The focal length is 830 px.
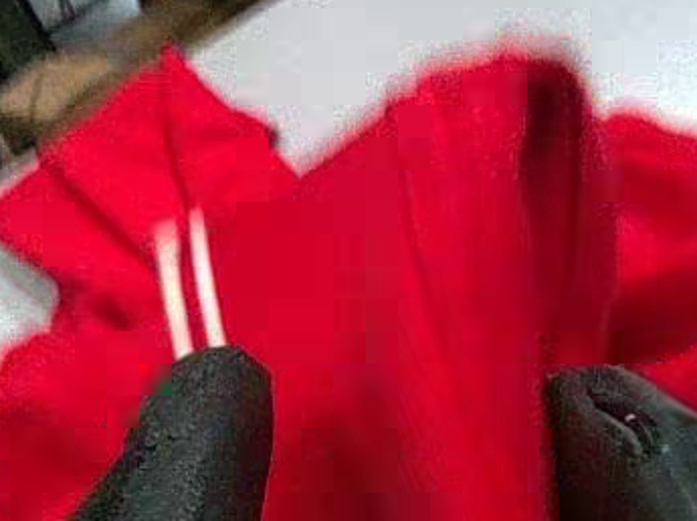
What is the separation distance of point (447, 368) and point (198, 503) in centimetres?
3.1

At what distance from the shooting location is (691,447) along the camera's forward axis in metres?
0.07

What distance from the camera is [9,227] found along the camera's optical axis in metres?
0.40

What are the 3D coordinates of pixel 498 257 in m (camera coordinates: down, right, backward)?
(0.000, 0.016, -0.091)

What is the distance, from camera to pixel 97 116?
45.3 cm

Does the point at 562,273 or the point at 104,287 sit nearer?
the point at 562,273

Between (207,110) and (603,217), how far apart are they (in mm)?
344

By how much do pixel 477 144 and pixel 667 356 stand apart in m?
0.10

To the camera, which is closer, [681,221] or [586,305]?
[586,305]

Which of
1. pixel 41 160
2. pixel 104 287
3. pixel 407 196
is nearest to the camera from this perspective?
pixel 407 196

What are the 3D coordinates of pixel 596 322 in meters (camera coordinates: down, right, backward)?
(0.010, 0.038, -0.126)

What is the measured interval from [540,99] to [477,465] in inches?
1.88

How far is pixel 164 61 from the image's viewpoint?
46.9 centimetres

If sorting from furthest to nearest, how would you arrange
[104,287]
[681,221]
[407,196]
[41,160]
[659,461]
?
[41,160], [104,287], [681,221], [407,196], [659,461]

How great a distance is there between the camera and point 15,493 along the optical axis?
0.25 m

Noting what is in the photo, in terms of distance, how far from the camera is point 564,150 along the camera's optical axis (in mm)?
107

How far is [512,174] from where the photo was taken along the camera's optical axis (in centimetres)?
9.8

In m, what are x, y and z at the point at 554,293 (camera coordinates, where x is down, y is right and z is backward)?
(0.005, 0.027, -0.108)

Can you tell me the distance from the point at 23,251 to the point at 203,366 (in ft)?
1.09

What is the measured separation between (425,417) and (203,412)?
0.075 ft

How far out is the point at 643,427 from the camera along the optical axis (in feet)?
0.24

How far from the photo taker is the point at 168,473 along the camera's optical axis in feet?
0.22

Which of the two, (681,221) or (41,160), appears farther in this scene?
(41,160)
